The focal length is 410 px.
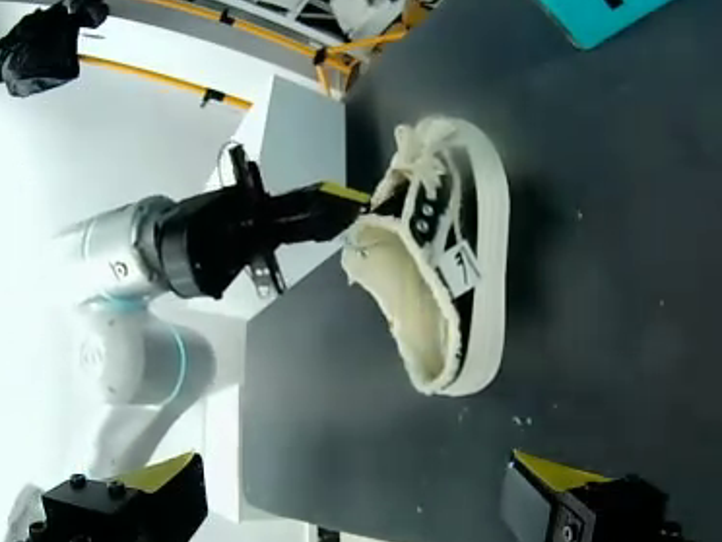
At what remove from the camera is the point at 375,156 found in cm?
55.7

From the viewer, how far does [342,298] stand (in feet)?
1.778

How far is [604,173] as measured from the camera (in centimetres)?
26.6

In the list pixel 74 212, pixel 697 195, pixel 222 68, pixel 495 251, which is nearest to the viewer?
pixel 697 195

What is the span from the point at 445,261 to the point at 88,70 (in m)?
2.206

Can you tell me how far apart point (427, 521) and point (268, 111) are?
0.568 meters

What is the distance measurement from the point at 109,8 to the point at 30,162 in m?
0.977

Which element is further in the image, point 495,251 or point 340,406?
point 340,406

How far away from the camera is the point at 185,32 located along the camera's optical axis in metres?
1.832

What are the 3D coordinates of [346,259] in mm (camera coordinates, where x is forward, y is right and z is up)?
(357, -13, 10)

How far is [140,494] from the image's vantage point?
6.9 cm

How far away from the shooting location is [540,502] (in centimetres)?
7.4

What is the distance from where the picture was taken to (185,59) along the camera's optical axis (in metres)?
1.832

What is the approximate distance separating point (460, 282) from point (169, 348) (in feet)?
1.007

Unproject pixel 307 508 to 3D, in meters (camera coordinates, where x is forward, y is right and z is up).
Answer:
(0.495, -0.074, -0.323)

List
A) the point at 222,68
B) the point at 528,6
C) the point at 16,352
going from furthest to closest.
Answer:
the point at 222,68 > the point at 16,352 > the point at 528,6

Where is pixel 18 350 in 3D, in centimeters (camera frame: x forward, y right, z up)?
(113.3, -129.9, -25.5)

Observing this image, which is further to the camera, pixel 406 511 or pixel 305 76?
pixel 305 76

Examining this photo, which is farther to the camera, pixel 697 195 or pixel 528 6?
pixel 528 6

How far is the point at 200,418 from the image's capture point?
1.518 metres

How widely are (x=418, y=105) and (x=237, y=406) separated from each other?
1.078 meters

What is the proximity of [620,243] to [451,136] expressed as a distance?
17.5 centimetres

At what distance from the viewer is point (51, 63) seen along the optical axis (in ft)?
3.310
